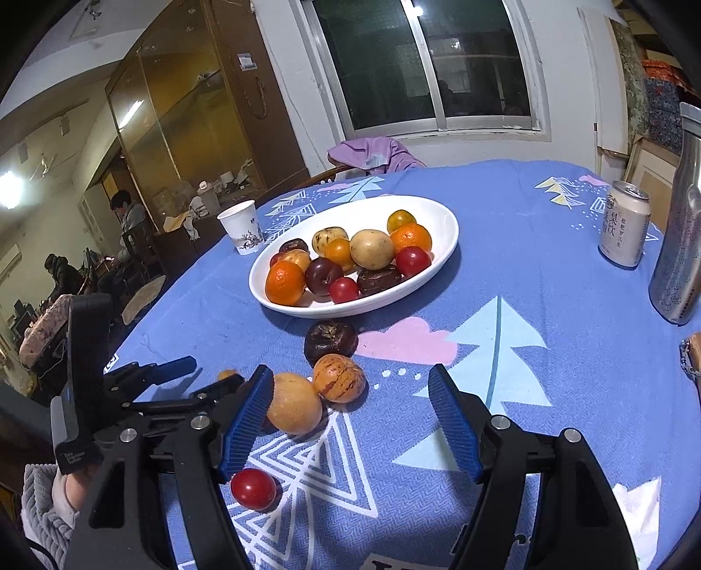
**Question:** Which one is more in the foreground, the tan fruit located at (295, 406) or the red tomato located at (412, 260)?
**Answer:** The closer one is the tan fruit.

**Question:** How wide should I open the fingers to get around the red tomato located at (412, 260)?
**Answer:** Around 2.9 centimetres, I'd say.

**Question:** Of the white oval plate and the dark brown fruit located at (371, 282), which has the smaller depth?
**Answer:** The dark brown fruit is closer to the camera.

